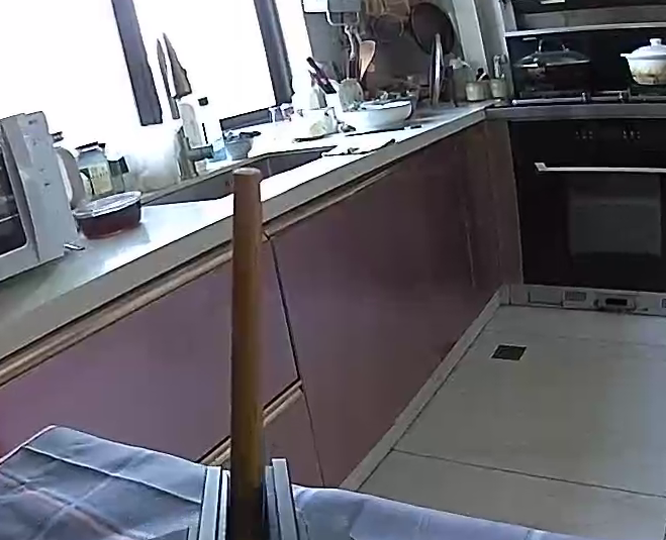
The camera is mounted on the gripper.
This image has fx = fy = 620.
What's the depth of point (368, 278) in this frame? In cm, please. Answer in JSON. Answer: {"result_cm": 149.9}
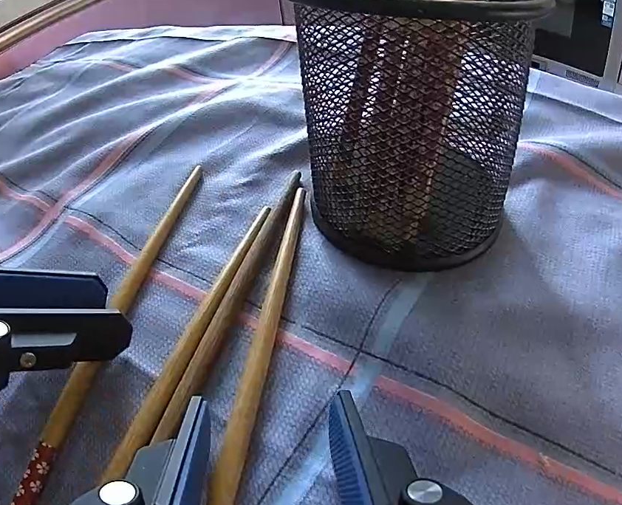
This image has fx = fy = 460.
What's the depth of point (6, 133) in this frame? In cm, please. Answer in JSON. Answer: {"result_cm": 28.2}
